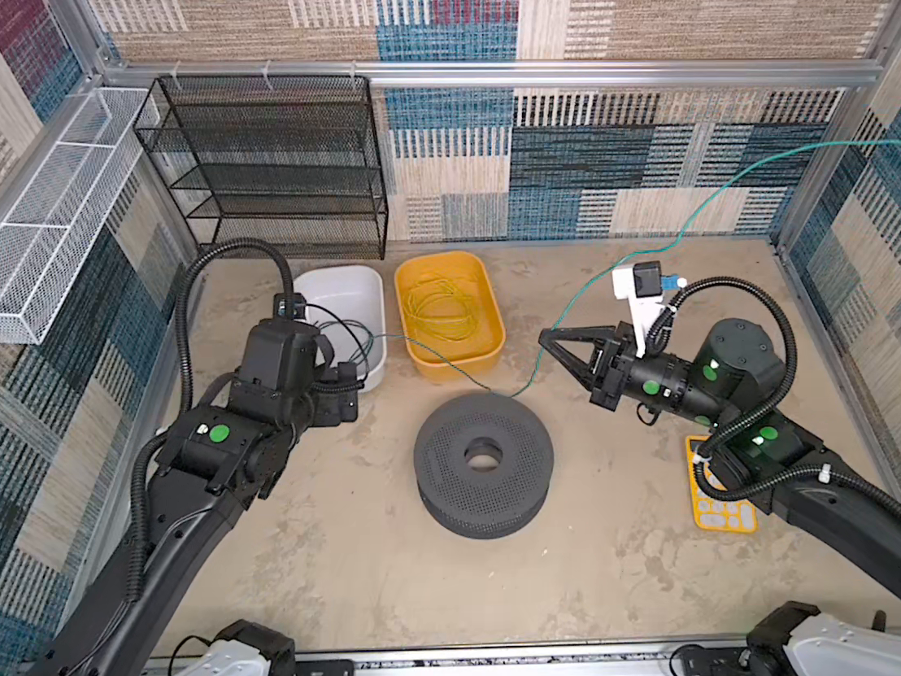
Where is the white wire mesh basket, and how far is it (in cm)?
(13, 294), 70.9 cm
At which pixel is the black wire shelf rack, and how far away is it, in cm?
(268, 167), 113.0 cm
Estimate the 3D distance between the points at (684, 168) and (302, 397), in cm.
86.3
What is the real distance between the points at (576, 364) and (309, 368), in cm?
28.0
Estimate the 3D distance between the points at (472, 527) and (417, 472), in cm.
11.4
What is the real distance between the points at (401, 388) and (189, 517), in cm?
58.7
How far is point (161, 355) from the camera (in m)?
1.130
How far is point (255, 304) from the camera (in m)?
1.150
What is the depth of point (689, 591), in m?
0.819
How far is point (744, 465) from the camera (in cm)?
56.8
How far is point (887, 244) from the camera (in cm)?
98.5
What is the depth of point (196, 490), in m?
0.468
